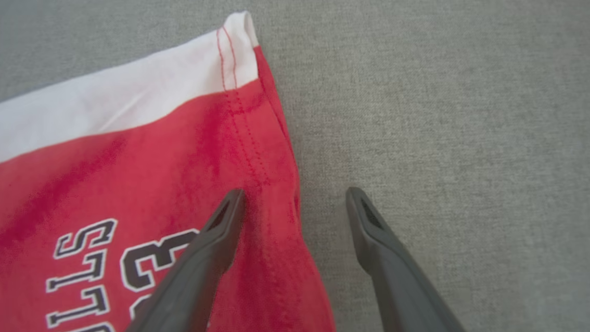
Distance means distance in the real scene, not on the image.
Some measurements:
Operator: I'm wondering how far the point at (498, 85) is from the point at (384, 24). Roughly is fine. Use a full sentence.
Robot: The real-world distance between the point at (384, 24) and the point at (498, 85) is approximately 6 centimetres.
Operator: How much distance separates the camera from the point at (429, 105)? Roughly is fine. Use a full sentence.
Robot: From the viewpoint of this photo, the point at (429, 105) is 11 centimetres away.
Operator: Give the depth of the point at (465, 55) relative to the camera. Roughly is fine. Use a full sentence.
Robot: The point at (465, 55) sits 12 centimetres from the camera.
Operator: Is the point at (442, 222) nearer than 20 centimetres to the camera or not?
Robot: yes
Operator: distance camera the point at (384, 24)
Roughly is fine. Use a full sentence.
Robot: Along the camera's viewing axis, the point at (384, 24) is 13 centimetres out.
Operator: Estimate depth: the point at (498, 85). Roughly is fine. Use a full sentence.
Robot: The camera sees the point at (498, 85) at a depth of 11 centimetres.
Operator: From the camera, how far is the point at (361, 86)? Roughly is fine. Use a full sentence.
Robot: The camera depth at the point at (361, 86) is 12 centimetres.
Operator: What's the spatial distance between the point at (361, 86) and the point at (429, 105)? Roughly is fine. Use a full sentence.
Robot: A straight line from the point at (361, 86) to the point at (429, 105) would be 3 centimetres long.
